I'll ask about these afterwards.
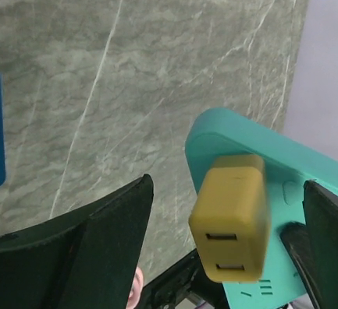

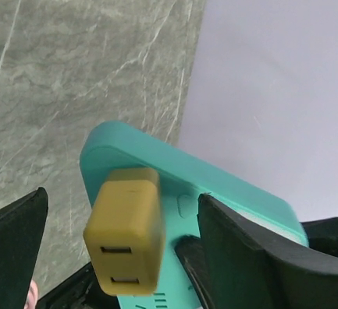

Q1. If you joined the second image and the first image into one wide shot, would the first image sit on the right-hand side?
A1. No

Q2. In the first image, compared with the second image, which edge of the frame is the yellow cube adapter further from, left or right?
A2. Left

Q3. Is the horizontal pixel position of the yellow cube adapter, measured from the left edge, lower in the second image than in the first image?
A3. Yes

